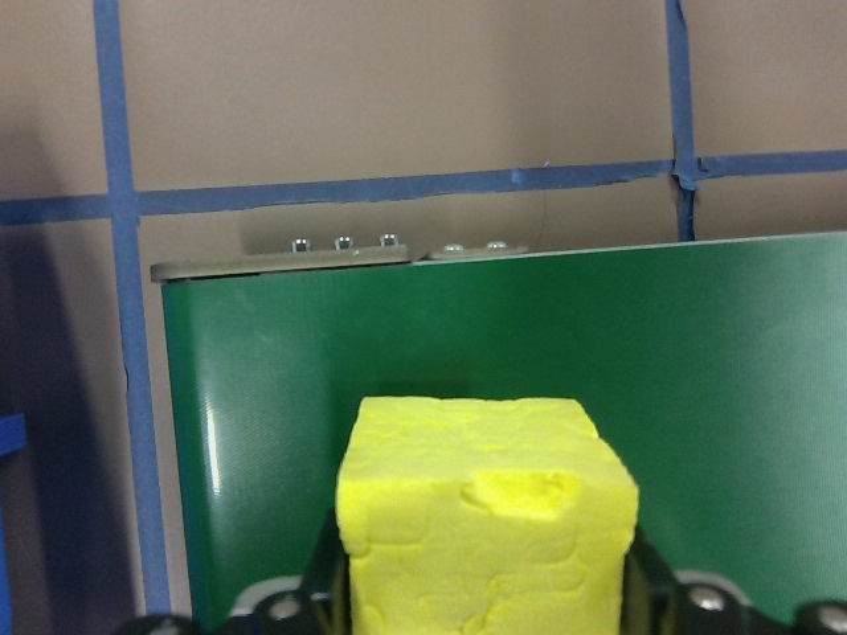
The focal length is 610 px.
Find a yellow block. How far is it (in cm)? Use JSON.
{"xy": [486, 512], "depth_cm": 12.4}
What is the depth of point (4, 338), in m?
0.25
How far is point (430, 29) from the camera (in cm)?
26.1
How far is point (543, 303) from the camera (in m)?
0.20
